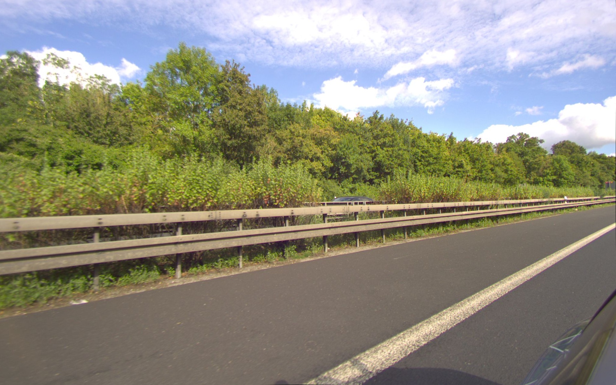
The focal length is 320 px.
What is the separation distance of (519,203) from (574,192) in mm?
14496

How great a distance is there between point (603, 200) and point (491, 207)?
3121 cm

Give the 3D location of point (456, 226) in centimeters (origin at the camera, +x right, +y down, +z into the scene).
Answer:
(667, 159, 1391)

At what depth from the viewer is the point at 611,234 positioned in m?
11.3

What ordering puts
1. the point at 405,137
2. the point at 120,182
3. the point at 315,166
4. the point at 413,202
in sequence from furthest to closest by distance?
the point at 405,137, the point at 315,166, the point at 413,202, the point at 120,182

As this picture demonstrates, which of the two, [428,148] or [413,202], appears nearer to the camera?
[413,202]

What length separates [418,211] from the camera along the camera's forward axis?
42.0ft

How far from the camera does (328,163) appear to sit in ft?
113

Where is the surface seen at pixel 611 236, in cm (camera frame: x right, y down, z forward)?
(1044, 155, 1079)

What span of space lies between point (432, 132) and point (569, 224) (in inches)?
1543

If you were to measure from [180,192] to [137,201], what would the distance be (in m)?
0.90

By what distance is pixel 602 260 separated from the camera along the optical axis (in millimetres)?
6872

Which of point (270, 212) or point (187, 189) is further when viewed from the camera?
point (270, 212)

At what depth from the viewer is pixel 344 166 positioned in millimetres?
35068

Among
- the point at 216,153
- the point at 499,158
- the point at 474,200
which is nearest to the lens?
the point at 474,200

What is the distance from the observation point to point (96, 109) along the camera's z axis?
24831 mm

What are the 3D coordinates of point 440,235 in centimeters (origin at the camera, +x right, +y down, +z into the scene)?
(455, 152, 1064)

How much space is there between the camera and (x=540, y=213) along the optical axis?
2095 centimetres

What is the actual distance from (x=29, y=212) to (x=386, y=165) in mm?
40137

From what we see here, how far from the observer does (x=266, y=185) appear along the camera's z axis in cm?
765

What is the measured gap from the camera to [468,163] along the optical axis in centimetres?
5677

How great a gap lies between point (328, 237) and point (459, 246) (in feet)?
11.7
